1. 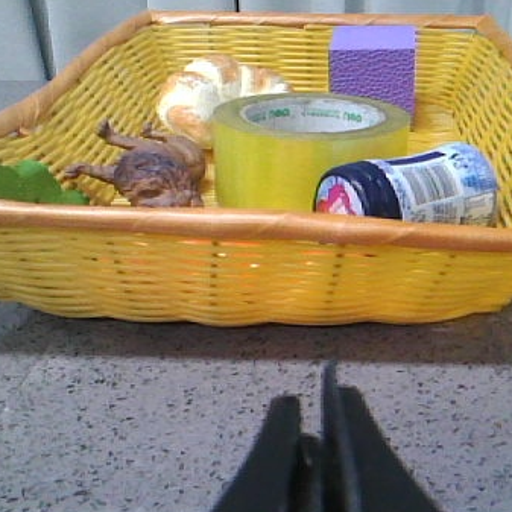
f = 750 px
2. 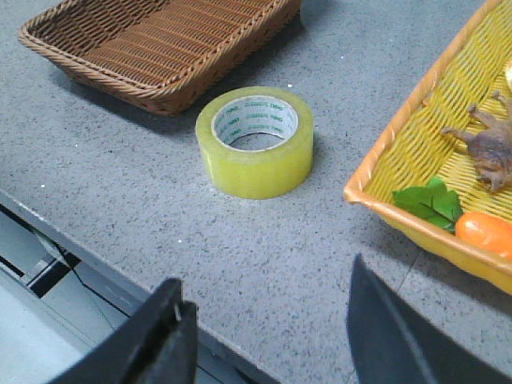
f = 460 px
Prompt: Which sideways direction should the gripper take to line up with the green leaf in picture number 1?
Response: left

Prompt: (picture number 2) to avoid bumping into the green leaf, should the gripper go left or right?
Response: left

